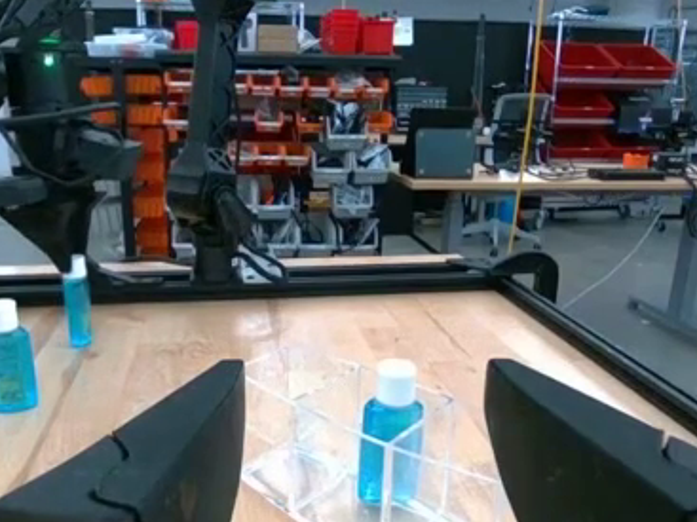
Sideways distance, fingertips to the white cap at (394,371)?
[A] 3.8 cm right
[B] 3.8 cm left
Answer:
A
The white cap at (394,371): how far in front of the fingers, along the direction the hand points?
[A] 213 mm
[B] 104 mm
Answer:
A
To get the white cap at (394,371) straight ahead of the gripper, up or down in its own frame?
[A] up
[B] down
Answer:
B
